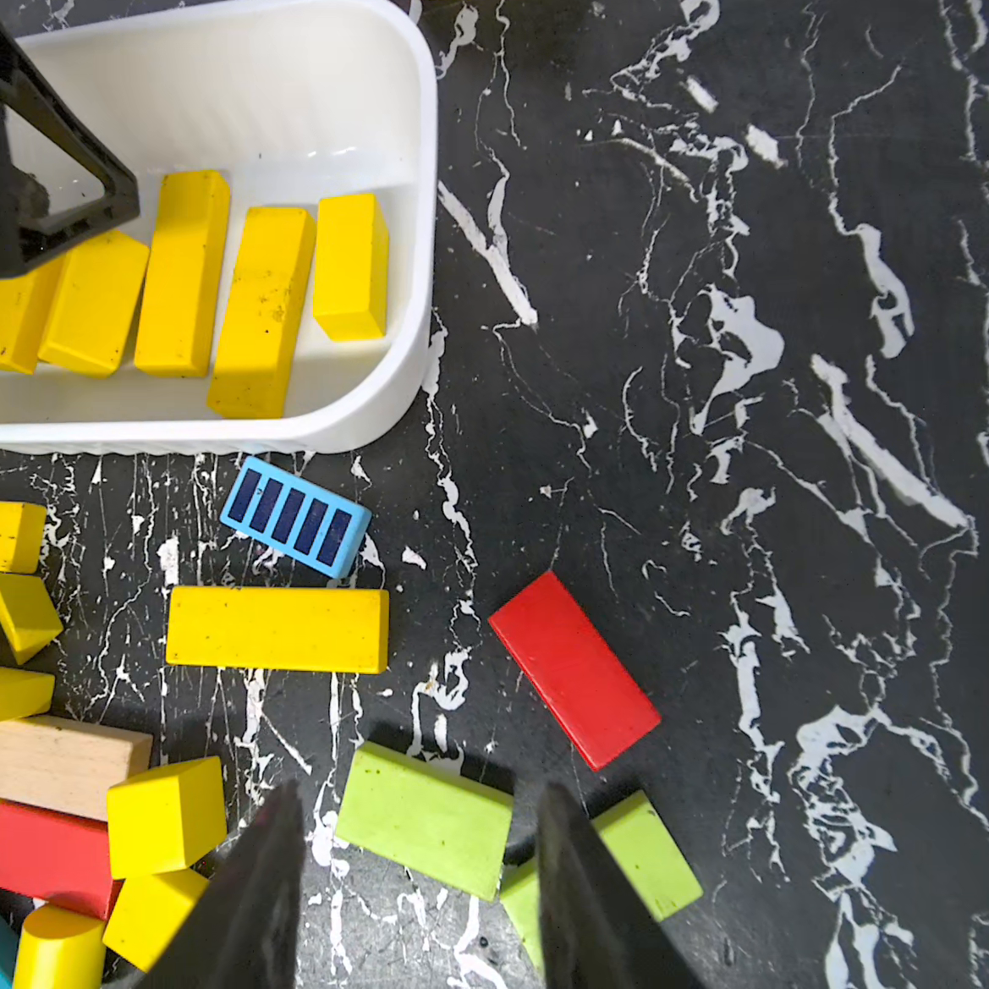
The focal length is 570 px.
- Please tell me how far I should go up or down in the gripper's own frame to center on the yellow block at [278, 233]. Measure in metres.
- Move 0.07 metres up.
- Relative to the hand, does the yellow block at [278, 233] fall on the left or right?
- Should be left.
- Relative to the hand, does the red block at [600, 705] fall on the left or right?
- Should be right.
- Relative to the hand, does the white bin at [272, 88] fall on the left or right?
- Should be left.
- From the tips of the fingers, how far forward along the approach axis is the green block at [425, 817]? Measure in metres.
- 0.07 metres more.
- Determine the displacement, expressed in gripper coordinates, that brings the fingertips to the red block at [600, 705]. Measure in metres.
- It's 0.06 metres right, 0.06 metres down and 0.08 metres forward.
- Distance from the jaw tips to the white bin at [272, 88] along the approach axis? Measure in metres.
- About 0.23 metres, forward only.
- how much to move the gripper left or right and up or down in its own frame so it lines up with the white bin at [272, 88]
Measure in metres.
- To center the white bin at [272, 88] on the tool axis, the gripper moves 0.07 metres left and 0.12 metres up.
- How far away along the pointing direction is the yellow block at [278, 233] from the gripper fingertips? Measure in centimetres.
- Something like 21 centimetres.
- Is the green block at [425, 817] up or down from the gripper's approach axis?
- It's down in the gripper's frame.
